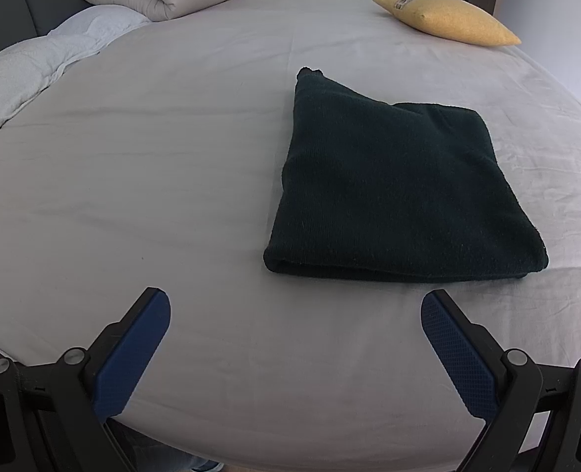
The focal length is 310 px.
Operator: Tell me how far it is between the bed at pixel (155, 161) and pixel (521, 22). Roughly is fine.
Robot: 106 inches.
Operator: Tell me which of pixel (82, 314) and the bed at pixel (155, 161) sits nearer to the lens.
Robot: Pixel (82, 314).
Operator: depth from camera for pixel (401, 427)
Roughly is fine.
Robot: 6 inches.
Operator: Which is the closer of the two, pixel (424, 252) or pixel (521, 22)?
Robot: Pixel (424, 252).
